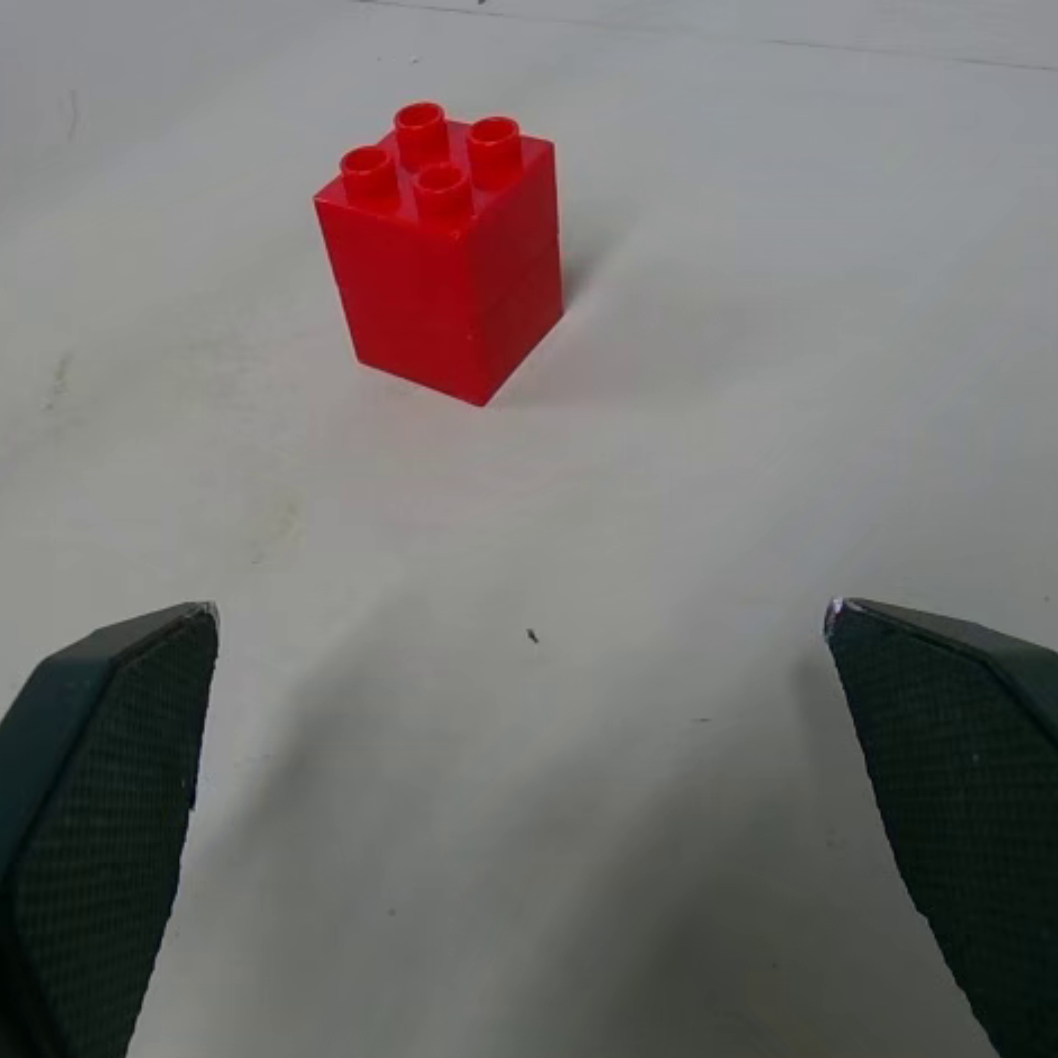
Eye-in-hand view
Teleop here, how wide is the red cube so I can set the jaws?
4.4 centimeters
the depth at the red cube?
14.8 centimeters
